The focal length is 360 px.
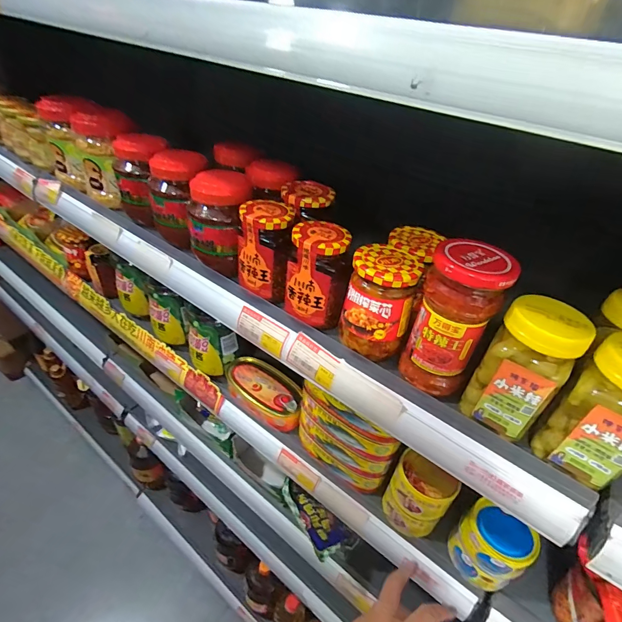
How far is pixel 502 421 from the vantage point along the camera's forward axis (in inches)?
11.76

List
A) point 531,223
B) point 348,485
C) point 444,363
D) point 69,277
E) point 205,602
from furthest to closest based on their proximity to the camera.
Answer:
point 205,602, point 69,277, point 531,223, point 348,485, point 444,363

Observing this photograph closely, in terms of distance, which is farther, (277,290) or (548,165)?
(548,165)

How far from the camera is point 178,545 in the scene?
4.253 feet

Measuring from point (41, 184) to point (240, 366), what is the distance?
48.5cm

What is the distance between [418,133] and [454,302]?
407mm

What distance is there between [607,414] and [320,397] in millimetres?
275

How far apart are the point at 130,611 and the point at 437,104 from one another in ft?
5.474

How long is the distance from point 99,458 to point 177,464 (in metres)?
0.731

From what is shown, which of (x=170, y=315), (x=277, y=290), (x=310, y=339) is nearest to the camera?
(x=310, y=339)

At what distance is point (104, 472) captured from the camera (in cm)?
151.4

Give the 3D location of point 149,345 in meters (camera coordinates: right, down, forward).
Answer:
(-0.300, 0.065, 0.682)

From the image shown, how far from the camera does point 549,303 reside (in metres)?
0.276

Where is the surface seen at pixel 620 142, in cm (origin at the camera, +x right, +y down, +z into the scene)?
(14.0, -7.6, 16.1)

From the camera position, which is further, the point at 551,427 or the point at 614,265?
the point at 614,265

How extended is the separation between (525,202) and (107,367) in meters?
0.996

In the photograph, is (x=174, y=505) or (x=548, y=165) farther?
(x=174, y=505)

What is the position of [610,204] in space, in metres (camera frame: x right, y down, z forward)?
(0.406, -0.144, 0.483)

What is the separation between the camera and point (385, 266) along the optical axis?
32.8 centimetres

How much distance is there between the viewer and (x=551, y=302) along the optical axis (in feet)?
0.906

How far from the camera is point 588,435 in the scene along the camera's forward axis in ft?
0.855

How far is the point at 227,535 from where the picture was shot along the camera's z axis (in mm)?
1035

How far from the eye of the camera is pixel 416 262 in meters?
0.337
